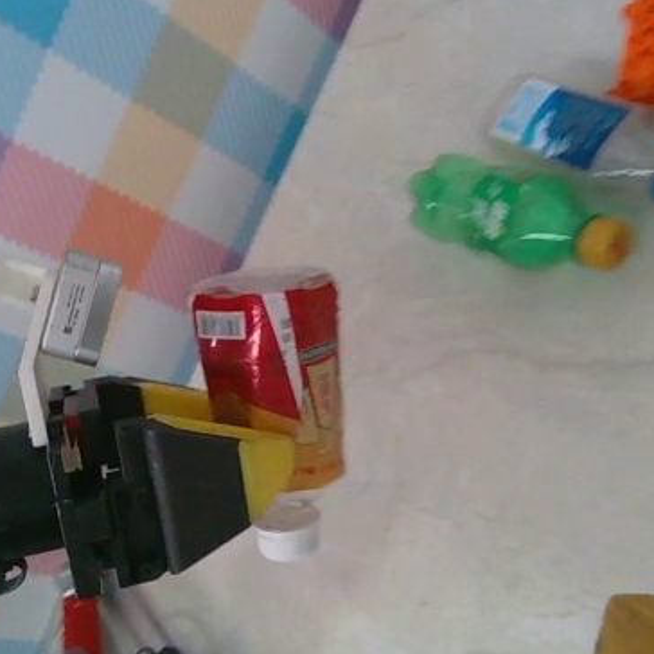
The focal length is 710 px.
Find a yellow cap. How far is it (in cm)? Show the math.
Location: (608, 239)
Opposite edges: (577, 243), (635, 243)
Apparent size = 635 - 577 = 58 px
Real size ≈ 3.3 cm
Depth = focal length × real size / apparent size = 710 × 3.3 / 58 = 40.4 cm
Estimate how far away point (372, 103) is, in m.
0.662
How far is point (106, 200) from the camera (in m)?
0.712
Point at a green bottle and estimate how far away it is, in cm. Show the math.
Location: (520, 216)
Opposite edges: (510, 263), (530, 174)
Apparent size = √((530 - 510)² + (263 - 174)²) = 91 px
Real size ≈ 5.5 cm
Depth = focal length × real size / apparent size = 710 × 5.5 / 91 = 42.9 cm
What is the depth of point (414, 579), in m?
0.481
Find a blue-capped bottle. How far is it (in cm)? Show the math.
Location: (602, 137)
Opposite edges: (597, 179), (625, 105)
Apparent size = √((625 - 597)² + (179 - 105)²) = 79 px
Real size ≈ 4.3 cm
Depth = focal length × real size / apparent size = 710 × 4.3 / 79 = 38.6 cm
